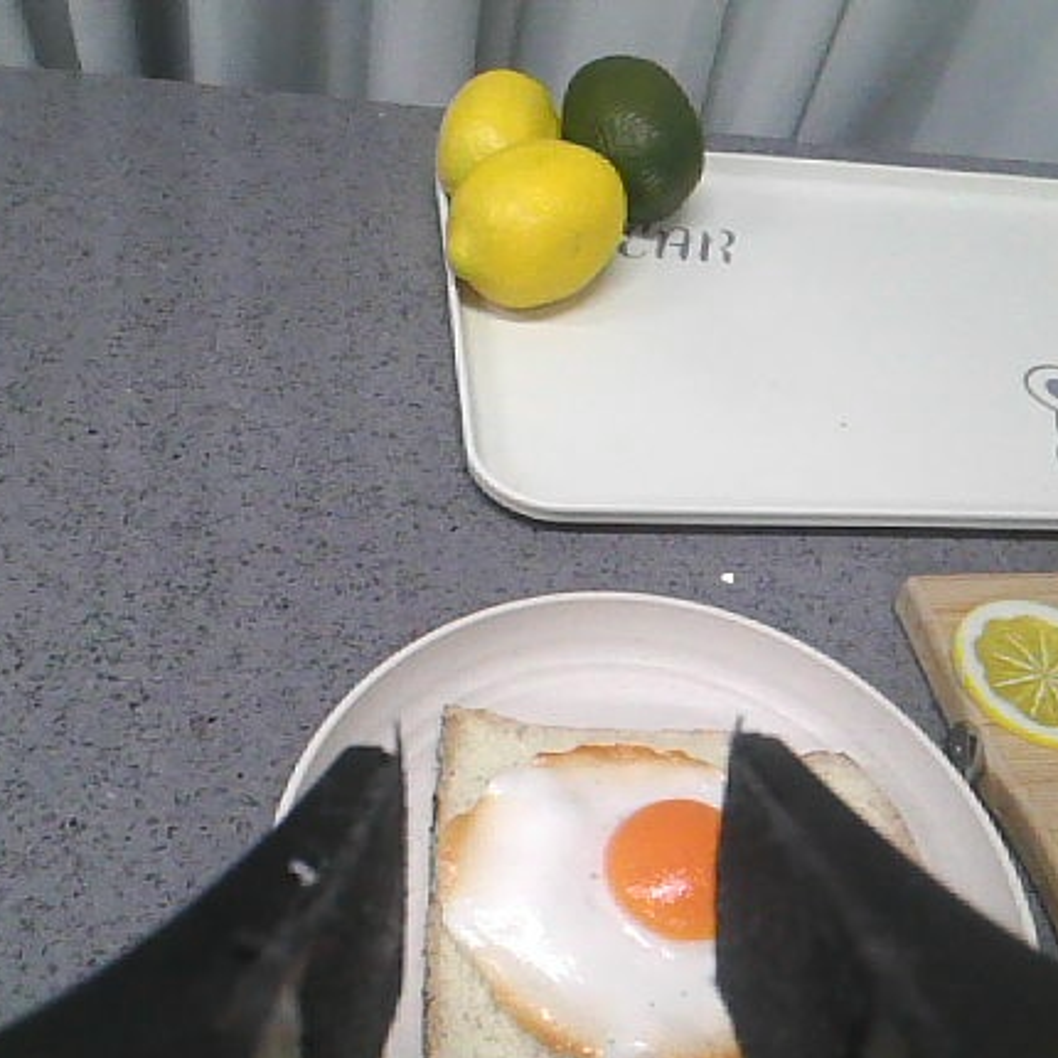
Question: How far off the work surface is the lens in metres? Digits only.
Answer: 0.301

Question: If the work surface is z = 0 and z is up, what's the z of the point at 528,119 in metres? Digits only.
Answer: 0.053

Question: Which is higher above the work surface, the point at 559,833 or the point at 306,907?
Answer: point at 306,907

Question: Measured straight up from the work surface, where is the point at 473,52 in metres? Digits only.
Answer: 0.021

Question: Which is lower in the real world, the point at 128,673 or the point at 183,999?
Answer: point at 128,673

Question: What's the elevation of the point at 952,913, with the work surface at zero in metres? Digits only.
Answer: 0.228

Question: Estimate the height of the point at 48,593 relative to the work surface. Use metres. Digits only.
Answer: 0.000

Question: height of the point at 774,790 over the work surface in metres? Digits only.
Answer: 0.216

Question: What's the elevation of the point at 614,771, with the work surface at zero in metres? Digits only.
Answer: 0.024

